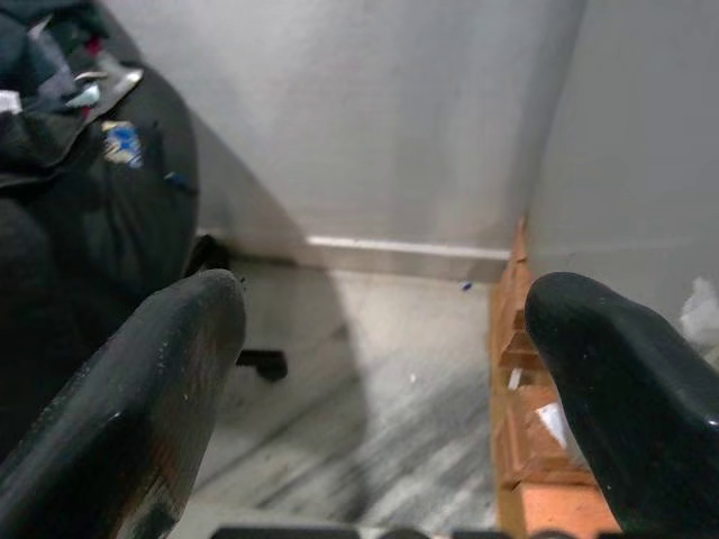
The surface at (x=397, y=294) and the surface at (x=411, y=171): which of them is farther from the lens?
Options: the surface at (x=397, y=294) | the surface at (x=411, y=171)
the surface at (x=397, y=294)
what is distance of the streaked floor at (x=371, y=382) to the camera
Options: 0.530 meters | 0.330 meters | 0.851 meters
0.851 meters
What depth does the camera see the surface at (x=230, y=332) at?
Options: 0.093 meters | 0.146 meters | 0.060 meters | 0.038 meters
0.093 meters
